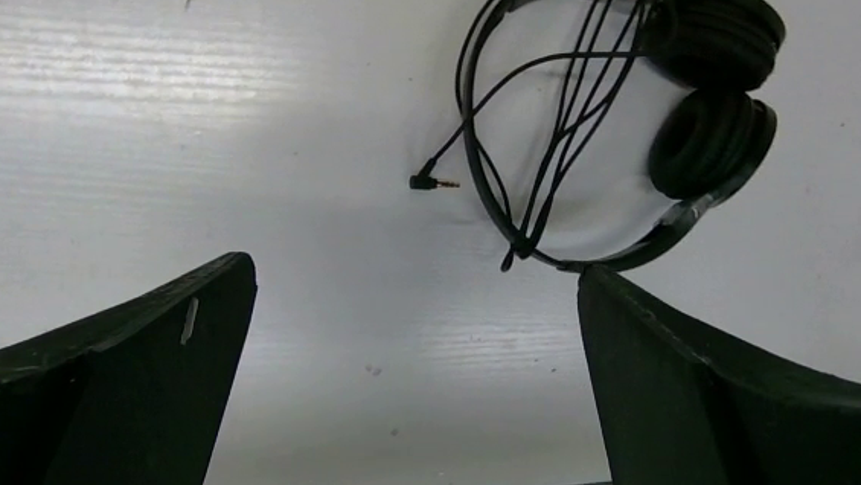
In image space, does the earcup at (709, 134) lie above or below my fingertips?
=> Above.
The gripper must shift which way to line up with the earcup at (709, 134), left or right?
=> Right.
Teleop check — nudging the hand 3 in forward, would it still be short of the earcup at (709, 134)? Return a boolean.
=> True
